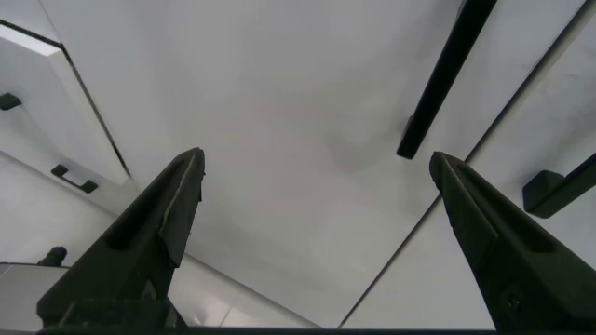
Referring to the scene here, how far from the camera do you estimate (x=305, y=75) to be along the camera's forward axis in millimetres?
229

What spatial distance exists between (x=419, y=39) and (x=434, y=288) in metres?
0.274

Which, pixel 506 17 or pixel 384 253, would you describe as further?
pixel 384 253

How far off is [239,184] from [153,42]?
185mm

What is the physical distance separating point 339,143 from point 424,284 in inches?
7.88

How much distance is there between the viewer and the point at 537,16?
14.3 cm

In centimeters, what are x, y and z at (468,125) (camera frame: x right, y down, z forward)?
(11.2, -2.6, 19.5)

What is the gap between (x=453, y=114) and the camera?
0.639 ft

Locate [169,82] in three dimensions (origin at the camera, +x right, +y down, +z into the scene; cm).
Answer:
(-12.9, -8.5, 31.1)

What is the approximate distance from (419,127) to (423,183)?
0.222ft

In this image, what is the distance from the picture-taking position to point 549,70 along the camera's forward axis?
6.08 inches

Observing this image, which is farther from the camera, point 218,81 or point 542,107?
point 218,81

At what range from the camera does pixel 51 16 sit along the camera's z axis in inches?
12.33

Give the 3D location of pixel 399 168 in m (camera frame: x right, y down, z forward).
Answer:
(0.085, 0.003, 0.247)

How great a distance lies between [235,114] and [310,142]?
82 mm

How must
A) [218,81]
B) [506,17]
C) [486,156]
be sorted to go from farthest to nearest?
[218,81]
[486,156]
[506,17]

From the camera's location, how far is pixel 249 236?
0.476 metres

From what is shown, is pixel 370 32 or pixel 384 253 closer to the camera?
pixel 370 32

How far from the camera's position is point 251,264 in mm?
545

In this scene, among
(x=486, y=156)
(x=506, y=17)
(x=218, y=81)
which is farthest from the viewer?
(x=218, y=81)

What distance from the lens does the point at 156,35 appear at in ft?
0.897

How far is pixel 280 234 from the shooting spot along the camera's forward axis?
0.421 meters

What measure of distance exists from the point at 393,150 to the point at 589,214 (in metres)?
0.132
